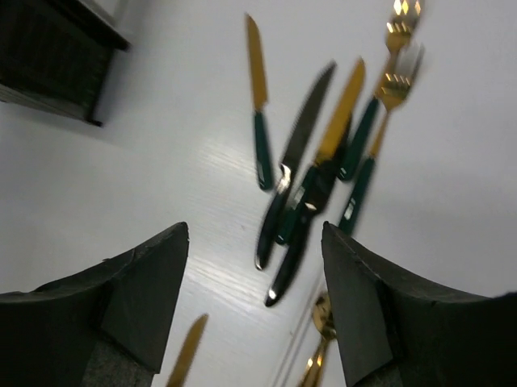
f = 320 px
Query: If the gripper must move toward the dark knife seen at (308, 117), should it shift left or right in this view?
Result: right
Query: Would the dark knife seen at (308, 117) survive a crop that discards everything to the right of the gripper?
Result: no
